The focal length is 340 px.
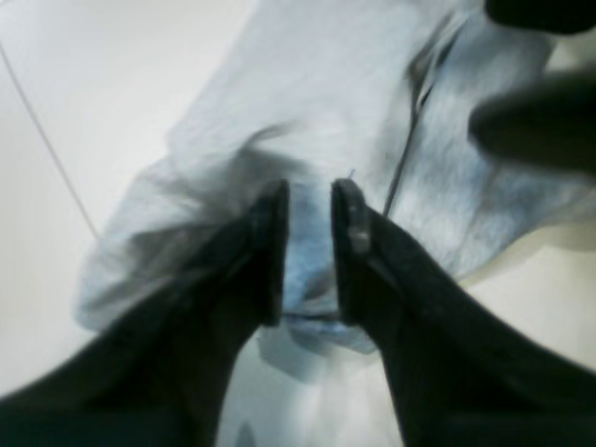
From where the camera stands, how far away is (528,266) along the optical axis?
0.738 feet

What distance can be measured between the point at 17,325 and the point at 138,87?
6.76 inches

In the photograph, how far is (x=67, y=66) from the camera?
24.7 cm

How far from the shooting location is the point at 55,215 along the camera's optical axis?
0.224m

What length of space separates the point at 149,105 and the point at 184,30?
63 mm

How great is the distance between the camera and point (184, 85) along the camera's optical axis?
0.809 feet

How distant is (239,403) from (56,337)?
4.57 inches

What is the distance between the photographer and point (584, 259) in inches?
8.80

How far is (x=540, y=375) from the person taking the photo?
0.048 meters

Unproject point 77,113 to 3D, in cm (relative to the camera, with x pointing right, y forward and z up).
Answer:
(-15.2, 24.0, 7.6)

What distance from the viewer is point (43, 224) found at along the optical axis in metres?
0.222

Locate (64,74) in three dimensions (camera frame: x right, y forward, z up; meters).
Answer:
(-0.165, 0.245, 0.105)

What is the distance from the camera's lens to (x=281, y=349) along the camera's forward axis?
224 millimetres

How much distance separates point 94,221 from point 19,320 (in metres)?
0.071

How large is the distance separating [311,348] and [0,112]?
0.266m

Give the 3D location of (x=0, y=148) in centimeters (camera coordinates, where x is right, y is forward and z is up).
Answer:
(-19.7, 23.1, 5.0)

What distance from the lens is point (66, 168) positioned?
232mm
